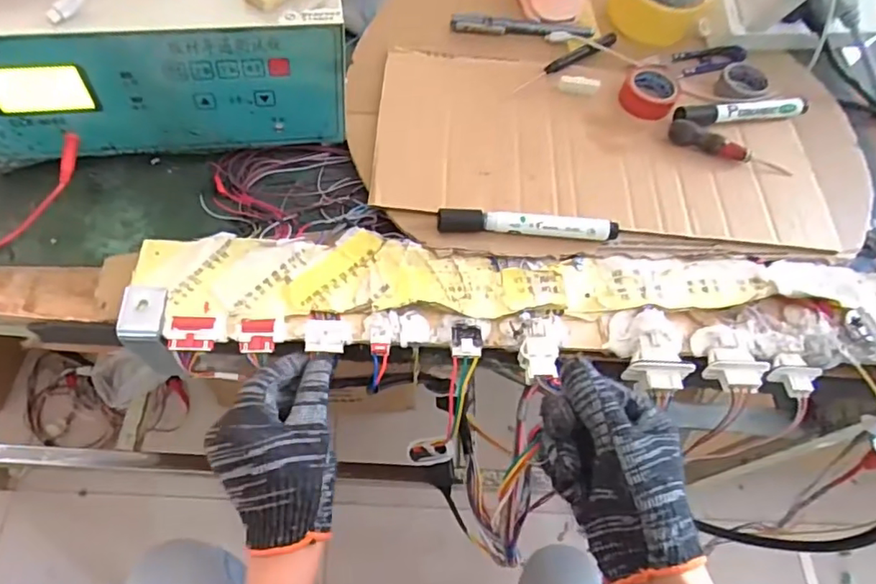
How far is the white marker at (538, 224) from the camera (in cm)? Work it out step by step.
Edges: (437, 220), (619, 230)
Physical span across the view ~ 14.5 cm
Span in pixels = sqrt((619 - 437)**2 + (230 - 220)**2) = 182 px
Focal length ~ 560 px
Depth = focal length * physical span / span in pixels = 560 * 14.5 / 182 = 44.6 cm
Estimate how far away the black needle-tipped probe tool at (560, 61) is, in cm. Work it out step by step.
Edges: (516, 89), (617, 40)
Physical span across the view ~ 10.9 cm
Span in pixels = sqrt((617 - 516)**2 + (89 - 40)**2) = 112 px
Depth = focal length * physical span / span in pixels = 560 * 10.9 / 112 = 54.5 cm
